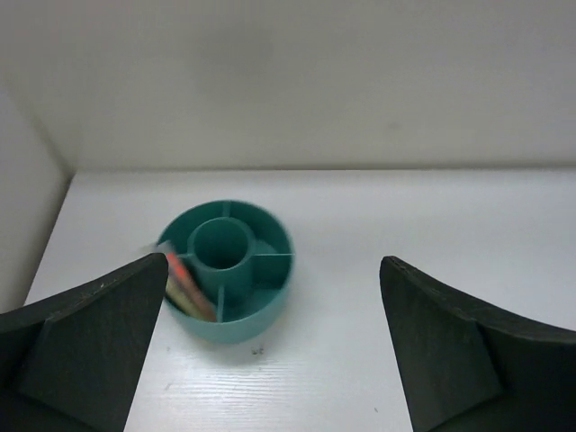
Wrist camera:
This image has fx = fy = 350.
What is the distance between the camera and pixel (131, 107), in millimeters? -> 463 mm
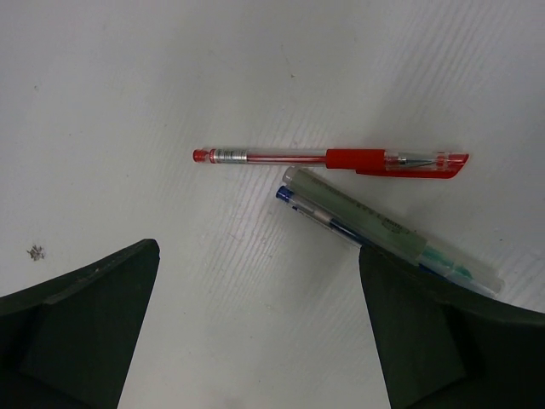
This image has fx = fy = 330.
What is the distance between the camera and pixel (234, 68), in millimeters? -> 192 mm
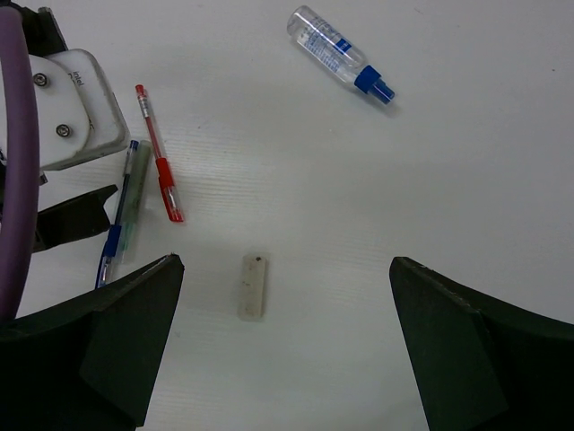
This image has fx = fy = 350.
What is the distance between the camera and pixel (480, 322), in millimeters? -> 78 mm
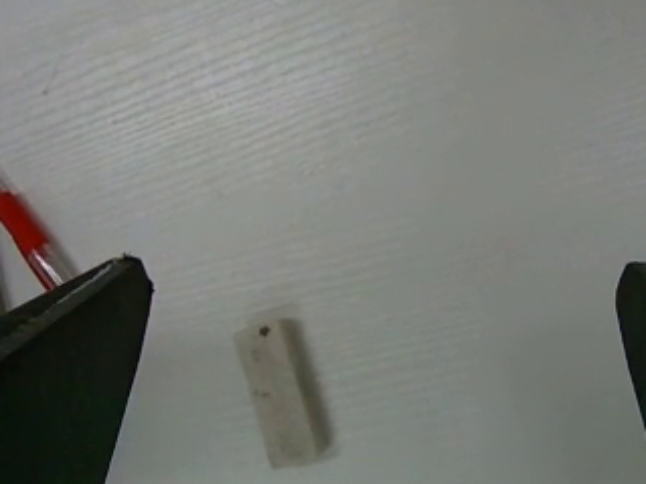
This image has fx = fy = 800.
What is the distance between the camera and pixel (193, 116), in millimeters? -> 328 mm
